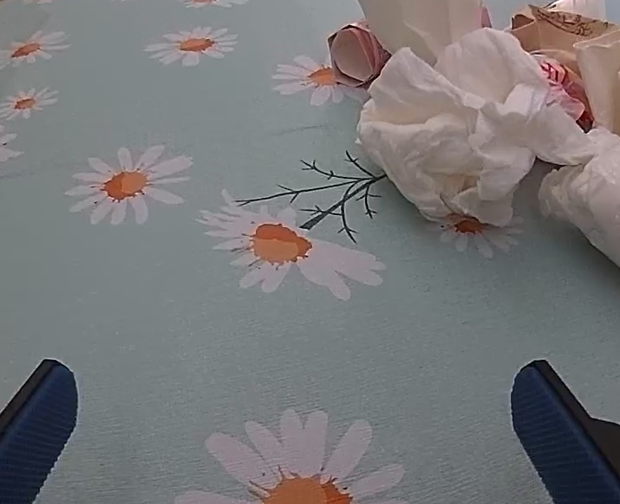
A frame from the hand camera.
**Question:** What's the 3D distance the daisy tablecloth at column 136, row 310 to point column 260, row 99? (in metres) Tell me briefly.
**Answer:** The daisy tablecloth at column 136, row 310 and point column 260, row 99 are 0.143 m apart.

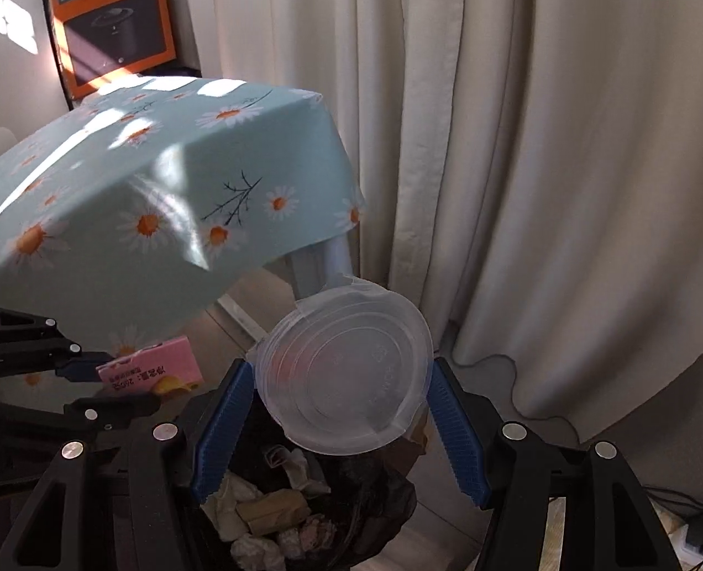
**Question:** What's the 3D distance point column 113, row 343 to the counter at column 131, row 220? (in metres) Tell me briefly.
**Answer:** Point column 113, row 343 and the counter at column 131, row 220 are 0.118 m apart.

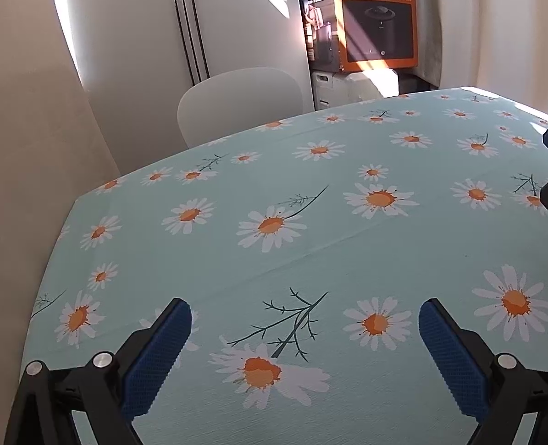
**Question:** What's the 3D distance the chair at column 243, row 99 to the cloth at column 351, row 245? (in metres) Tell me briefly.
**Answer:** The chair at column 243, row 99 and the cloth at column 351, row 245 are 0.724 m apart.

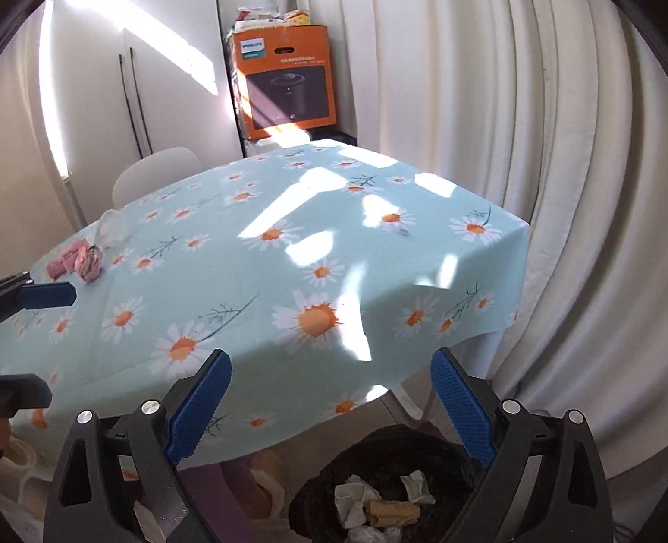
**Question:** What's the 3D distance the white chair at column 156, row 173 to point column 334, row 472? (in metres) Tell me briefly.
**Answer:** The white chair at column 156, row 173 and point column 334, row 472 are 1.091 m apart.

